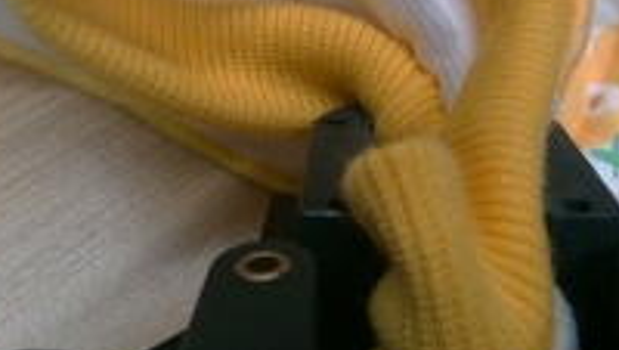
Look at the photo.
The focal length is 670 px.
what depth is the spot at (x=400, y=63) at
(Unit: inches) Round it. 3in
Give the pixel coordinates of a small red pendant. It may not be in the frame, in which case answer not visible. not visible
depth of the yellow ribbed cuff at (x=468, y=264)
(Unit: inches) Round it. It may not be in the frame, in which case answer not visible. 3in
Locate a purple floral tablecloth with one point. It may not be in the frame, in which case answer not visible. not visible
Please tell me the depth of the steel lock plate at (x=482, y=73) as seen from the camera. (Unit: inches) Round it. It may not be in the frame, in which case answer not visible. not visible
